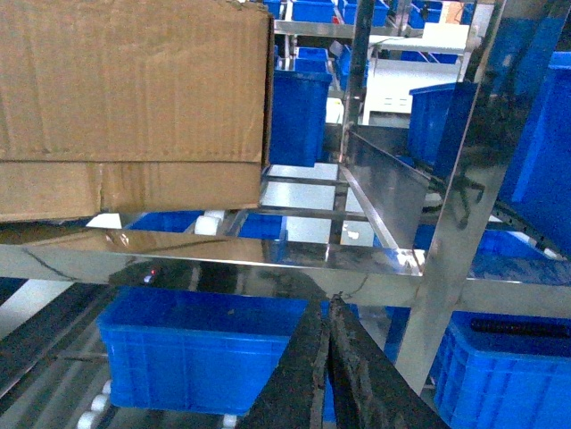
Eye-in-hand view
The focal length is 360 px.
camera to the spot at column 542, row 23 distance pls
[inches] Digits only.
8.0

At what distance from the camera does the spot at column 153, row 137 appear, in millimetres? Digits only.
324

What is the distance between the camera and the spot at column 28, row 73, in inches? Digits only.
11.0

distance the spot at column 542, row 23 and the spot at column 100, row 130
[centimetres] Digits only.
32.8

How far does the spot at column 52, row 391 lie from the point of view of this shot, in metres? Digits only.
0.742

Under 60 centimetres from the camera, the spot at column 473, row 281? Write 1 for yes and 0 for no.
1

